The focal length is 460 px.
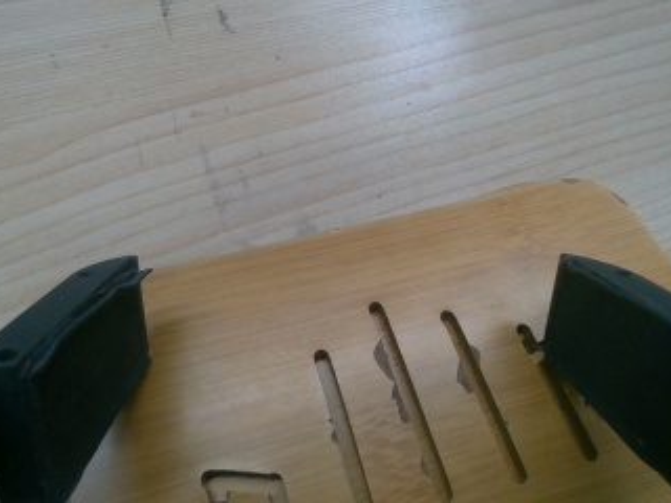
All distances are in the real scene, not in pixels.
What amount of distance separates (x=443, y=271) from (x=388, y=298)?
0.02 meters

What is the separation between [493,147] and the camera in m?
0.15

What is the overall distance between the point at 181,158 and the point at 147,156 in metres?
0.01

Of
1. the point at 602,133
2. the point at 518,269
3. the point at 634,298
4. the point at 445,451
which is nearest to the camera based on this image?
the point at 634,298

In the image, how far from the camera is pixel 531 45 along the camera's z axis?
172 mm

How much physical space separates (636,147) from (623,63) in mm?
41

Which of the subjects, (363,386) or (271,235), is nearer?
(363,386)

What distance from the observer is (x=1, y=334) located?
2.32 inches

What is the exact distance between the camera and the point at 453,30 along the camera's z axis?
17.4 cm

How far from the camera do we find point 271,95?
15.2 centimetres

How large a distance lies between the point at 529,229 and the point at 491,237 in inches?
0.42

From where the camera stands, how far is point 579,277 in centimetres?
8.1

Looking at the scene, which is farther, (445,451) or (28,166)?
(28,166)

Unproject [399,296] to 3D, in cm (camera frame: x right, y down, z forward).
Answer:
(1.5, 1.1, 11.0)

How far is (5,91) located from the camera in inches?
5.75

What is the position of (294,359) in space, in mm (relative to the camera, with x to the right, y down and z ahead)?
(-9, 24, 100)

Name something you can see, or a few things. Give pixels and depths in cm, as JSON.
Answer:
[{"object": "slotted wooden coaster", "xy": [439, 260], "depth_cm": 11.5}]

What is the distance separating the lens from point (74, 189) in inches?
5.05
